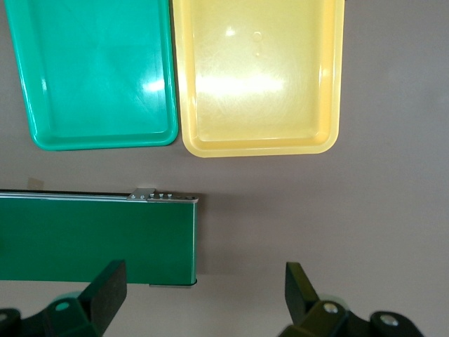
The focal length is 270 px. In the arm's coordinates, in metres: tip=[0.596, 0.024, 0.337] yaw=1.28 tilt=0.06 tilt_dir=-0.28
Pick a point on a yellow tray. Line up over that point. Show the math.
Yellow tray: pixel (259, 61)
Going straight down, the gripper lands at: (218, 170)
Gap right in the picture ≈ 0.074 m
Gap up in the picture ≈ 0.188 m
Picture right, in the arm's axes = (cos(yaw), sin(yaw)) = (cos(1.28), sin(1.28)) = (0.287, 0.958)
Picture up, in the arm's axes = (-sin(yaw), cos(yaw)) = (-0.958, 0.287)
Move = gap right × picture right + gap up × picture up = 0.074 × (0.287, 0.958) + 0.188 × (-0.958, 0.287) = (-0.159, 0.125) m
Target = tip + move = (0.596, 0.024) + (-0.159, 0.125) = (0.437, 0.149) m
Length of the move = √((-0.159)² + 0.125²) = 0.202 m
Lined up already (within 0.02 m)? 0.202 ≥ 0.02, so no
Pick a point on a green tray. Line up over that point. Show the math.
Green tray: pixel (94, 57)
Going straight down, the gripper lands at: (218, 170)
Gap right in the picture ≈ -0.208 m
Gap up in the picture ≈ 0.199 m
Picture right, in the arm's axes = (cos(yaw), sin(yaw)) = (cos(1.28), sin(1.28)) = (0.287, 0.958)
Picture up, in the arm's axes = (-sin(yaw), cos(yaw)) = (-0.958, 0.287)
Move = gap right × picture right + gap up × picture up = -0.208 × (0.287, 0.958) + 0.199 × (-0.958, 0.287) = (-0.250, -0.142) m
Target = tip + move = (0.596, 0.024) + (-0.250, -0.142) = (0.346, -0.118) m
Length of the move = √((-0.250)² + (-0.142)²) = 0.288 m
Lined up already (within 0.02 m)? 0.288 ≥ 0.02, so no
